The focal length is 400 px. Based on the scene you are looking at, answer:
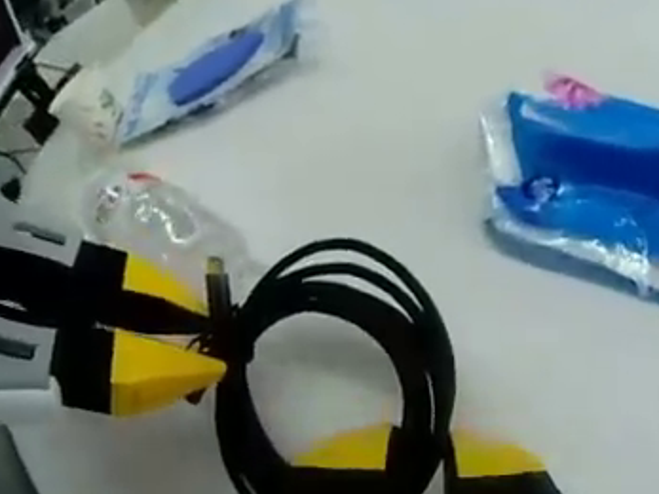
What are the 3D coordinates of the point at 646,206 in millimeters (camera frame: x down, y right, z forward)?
(-18, 130, 129)

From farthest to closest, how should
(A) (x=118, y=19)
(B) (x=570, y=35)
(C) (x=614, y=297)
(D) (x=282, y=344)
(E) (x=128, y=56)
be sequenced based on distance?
(A) (x=118, y=19) → (E) (x=128, y=56) → (B) (x=570, y=35) → (D) (x=282, y=344) → (C) (x=614, y=297)

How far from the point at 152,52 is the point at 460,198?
1.749 ft

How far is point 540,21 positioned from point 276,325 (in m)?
0.269

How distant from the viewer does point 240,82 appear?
0.298m

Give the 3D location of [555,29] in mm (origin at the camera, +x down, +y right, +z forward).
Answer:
(-158, 150, 221)

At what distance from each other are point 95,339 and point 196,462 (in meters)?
0.088

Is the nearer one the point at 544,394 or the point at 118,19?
the point at 544,394

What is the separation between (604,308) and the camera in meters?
0.130

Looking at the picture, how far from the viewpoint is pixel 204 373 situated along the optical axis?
139 millimetres

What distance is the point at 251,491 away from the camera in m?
0.142

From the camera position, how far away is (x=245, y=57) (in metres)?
0.320

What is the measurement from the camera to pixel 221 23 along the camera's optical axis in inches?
17.49

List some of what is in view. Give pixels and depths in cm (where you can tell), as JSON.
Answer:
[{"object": "crumpled blue packet", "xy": [637, 196], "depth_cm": 13.2}, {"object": "flat blue wipes pack", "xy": [209, 73], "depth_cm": 33.2}, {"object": "clear plastic bottle", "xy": [162, 215]}]

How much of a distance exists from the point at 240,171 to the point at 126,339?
0.509ft

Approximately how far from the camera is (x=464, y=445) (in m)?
0.086

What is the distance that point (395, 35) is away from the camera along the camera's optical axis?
0.909 ft

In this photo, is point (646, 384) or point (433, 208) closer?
point (646, 384)
